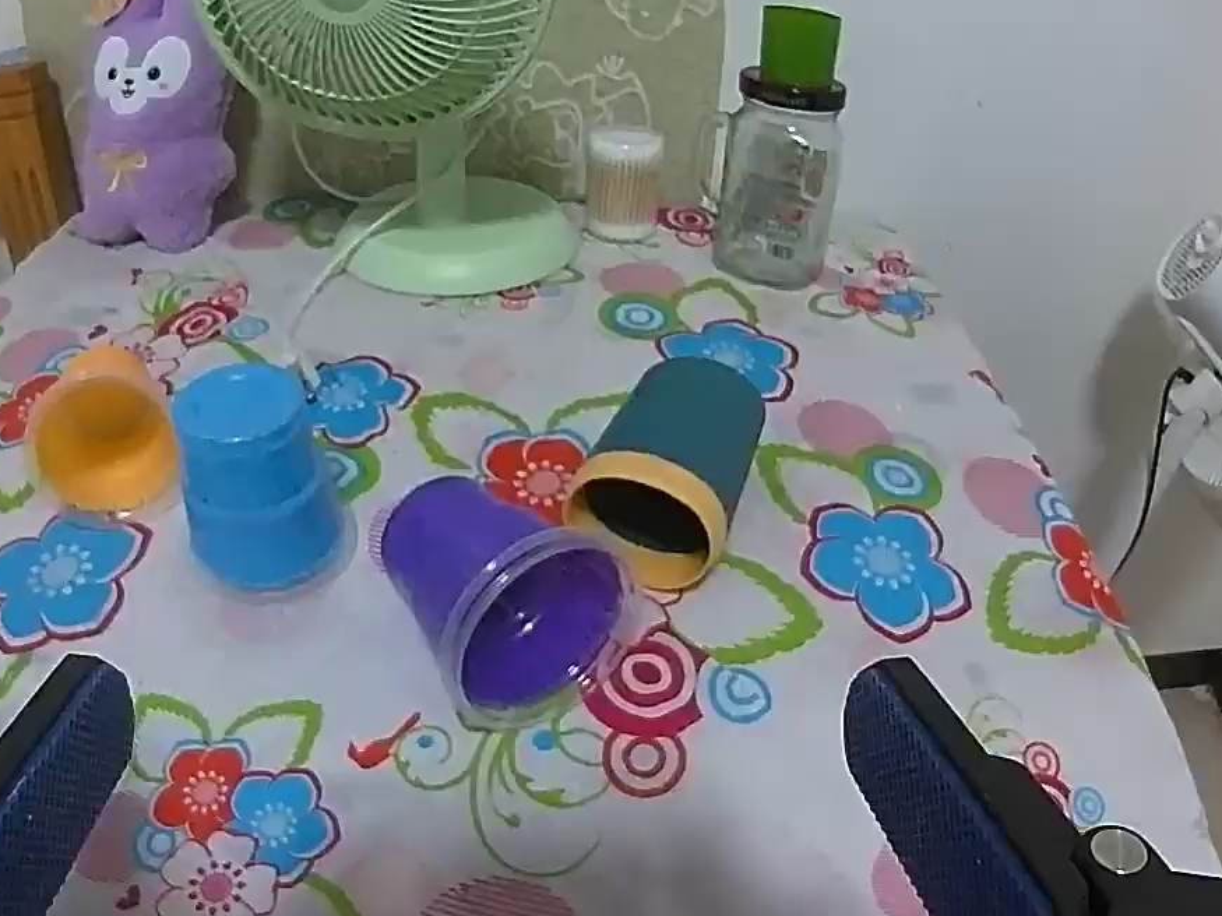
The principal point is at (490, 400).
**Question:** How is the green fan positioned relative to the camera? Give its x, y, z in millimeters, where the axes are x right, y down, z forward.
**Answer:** (-54, -209, 418)

